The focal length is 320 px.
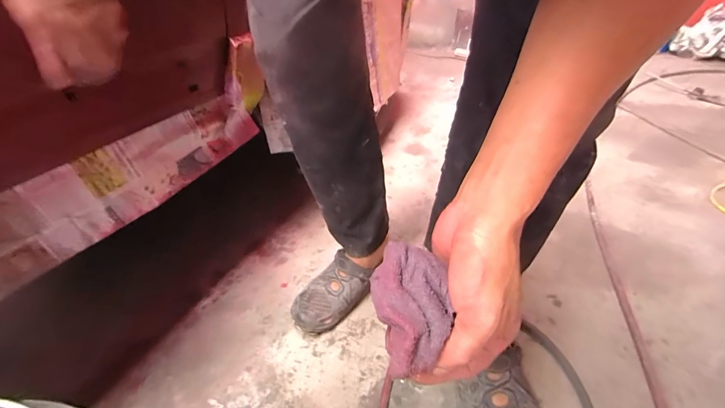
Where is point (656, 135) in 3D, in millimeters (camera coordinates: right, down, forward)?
(992, -232, 1064)

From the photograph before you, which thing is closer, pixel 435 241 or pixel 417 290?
pixel 417 290

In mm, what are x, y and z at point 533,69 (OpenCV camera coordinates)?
(123, -97, 226)

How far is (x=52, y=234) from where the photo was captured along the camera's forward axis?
441 mm

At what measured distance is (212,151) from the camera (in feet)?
2.082

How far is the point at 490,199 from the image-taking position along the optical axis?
8.52 inches

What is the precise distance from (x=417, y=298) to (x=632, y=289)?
659 millimetres

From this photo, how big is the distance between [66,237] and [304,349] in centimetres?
41.0

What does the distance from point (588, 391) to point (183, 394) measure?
0.651 metres

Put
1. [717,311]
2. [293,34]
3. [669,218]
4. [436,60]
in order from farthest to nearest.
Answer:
[436,60] > [669,218] > [717,311] > [293,34]

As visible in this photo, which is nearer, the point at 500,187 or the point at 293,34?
the point at 500,187

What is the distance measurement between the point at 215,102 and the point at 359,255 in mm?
413

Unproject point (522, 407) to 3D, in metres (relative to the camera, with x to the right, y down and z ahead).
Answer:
(0.226, 0.287, 0.445)

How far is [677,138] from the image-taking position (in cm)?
104.9

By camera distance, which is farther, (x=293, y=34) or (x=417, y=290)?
(x=293, y=34)

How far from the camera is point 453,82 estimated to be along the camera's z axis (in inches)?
65.42

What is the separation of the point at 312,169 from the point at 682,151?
1.176 m

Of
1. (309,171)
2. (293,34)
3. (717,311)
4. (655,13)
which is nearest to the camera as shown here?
(655,13)

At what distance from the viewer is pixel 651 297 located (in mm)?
607

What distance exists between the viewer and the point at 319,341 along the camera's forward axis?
590 millimetres

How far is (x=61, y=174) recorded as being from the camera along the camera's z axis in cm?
43.6

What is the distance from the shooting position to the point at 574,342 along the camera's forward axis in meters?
0.552

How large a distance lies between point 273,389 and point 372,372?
171 mm
